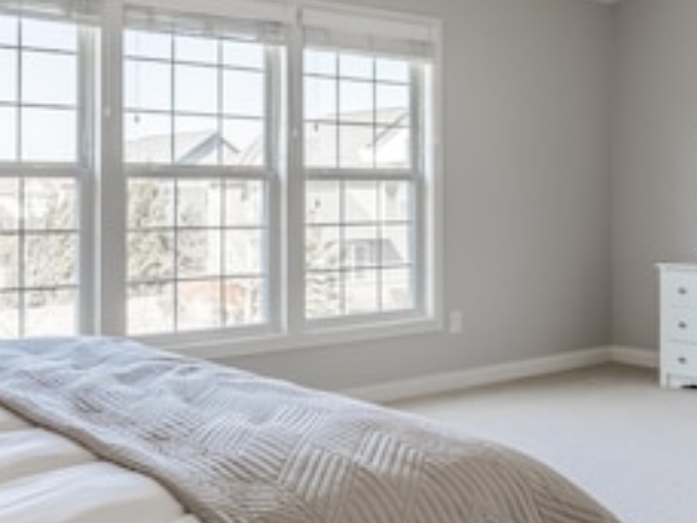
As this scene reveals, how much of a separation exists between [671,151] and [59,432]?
16.3ft

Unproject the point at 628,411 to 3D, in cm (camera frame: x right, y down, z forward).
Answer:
(139, 73, 498)

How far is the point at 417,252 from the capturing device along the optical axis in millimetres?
5535

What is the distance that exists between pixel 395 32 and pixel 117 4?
1.55 m

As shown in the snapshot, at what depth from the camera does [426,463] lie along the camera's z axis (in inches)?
63.7

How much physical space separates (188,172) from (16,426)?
9.28ft

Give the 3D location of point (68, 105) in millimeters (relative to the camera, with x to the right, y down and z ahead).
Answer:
(-1185, -672, 4318)

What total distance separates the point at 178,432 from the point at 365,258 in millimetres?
3602

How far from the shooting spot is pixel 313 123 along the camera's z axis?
16.7 ft

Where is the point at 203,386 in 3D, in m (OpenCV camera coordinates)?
(-0.30, 0.26, 2.14)

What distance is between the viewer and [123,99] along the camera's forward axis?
4.42m

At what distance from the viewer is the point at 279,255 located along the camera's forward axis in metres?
4.93

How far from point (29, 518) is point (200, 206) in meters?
3.44

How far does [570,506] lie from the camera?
1696mm

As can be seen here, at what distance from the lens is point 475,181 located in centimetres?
565

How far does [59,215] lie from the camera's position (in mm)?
4333

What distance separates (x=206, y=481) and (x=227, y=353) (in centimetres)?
322

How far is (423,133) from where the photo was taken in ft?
18.1
